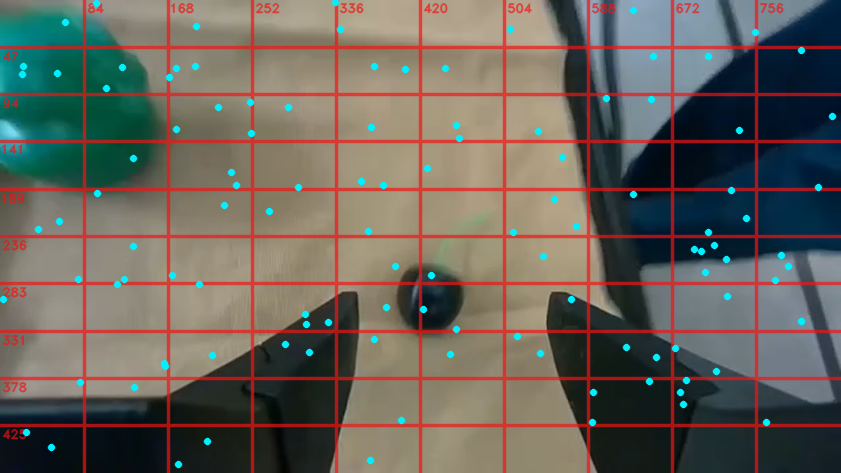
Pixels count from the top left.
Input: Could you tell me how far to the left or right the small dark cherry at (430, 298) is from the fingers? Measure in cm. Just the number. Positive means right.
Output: -0.8
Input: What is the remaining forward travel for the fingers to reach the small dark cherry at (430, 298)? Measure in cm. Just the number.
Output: 3.6
